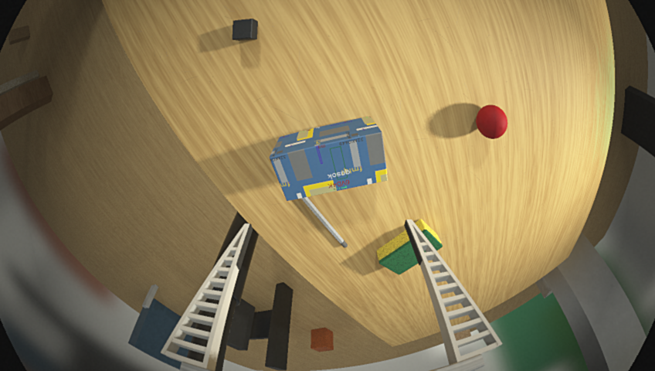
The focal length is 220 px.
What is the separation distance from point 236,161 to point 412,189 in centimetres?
23.6

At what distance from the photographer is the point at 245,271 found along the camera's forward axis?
0.486 meters

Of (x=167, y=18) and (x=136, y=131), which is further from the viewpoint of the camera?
(x=136, y=131)

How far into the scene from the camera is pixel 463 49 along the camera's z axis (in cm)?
18.5

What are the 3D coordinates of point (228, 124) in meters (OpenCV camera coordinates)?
(-0.117, -0.072, 0.234)

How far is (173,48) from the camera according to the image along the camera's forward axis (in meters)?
0.176

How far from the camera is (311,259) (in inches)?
14.26

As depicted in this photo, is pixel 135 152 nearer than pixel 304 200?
No

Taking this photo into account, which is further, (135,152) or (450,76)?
(135,152)

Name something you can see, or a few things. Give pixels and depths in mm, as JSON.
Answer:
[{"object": "cube", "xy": [245, 29], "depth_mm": 162}, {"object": "ball", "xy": [491, 121], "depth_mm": 195}, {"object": "sponge", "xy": [402, 250], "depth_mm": 313}, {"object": "box", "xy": [330, 158], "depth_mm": 199}, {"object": "pencil", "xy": [324, 221], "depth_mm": 305}]

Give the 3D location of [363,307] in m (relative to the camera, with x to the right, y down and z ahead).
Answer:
(0.087, 0.294, 0.471)

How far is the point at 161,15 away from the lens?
15.0cm

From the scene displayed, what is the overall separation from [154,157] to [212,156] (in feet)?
3.363

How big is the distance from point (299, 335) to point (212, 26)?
2776mm

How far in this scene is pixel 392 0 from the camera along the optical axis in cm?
16.2

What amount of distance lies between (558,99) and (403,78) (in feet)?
0.994

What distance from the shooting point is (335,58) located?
0.199 meters

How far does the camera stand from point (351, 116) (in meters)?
0.234
